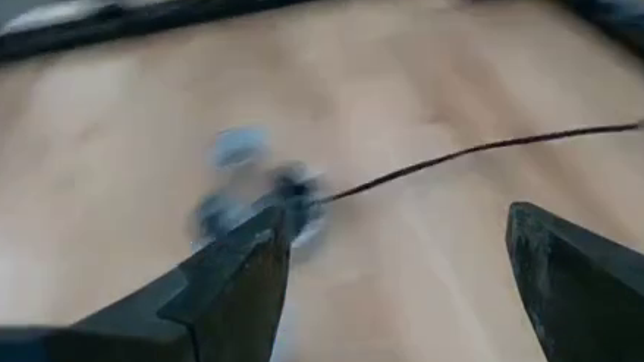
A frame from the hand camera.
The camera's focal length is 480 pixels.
Question: Compute the depth of pixel (175, 254) in camera coordinates.
(1) 1.746 meters
(2) 0.362 meters
(3) 0.795 meters
(4) 0.165 meters
Answer: (2)

Question: Is pixel (253, 260) nearer to the camera than pixel (9, 53), or the other way round?
(1) pixel (9, 53)
(2) pixel (253, 260)
Answer: (2)

Question: Does pixel (355, 9) appear deeper in the image than pixel (565, 268)?
(1) Yes
(2) No
Answer: (1)

Question: Estimate depth: pixel (267, 65).
(1) 0.264 meters
(2) 1.134 meters
(3) 0.547 meters
(4) 0.127 meters
Answer: (3)

Question: From the camera, how far is pixel (610, 37)?
(1) 0.475 meters
(2) 0.241 meters
Answer: (1)

Question: Based on this photo, what's the distance between pixel (610, 37) and pixel (355, 9)?
(1) 0.072 meters
(2) 0.311 meters
(3) 0.118 meters
(4) 0.191 meters
Answer: (2)

